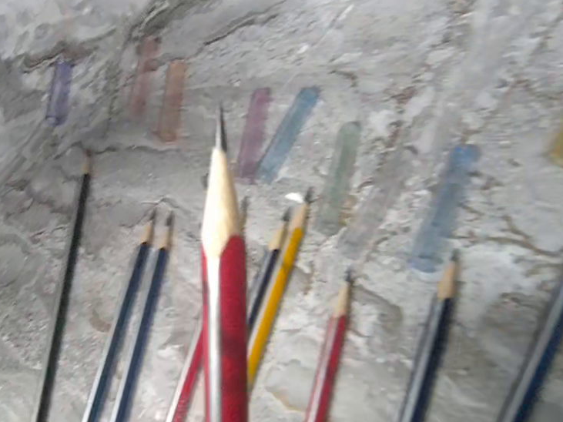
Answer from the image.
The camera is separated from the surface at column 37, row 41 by 405 mm.
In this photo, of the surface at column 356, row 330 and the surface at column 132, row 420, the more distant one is the surface at column 132, row 420.
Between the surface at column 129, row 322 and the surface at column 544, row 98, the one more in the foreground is the surface at column 544, row 98.
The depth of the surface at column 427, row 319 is 192 mm.
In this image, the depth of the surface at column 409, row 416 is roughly 184 mm.
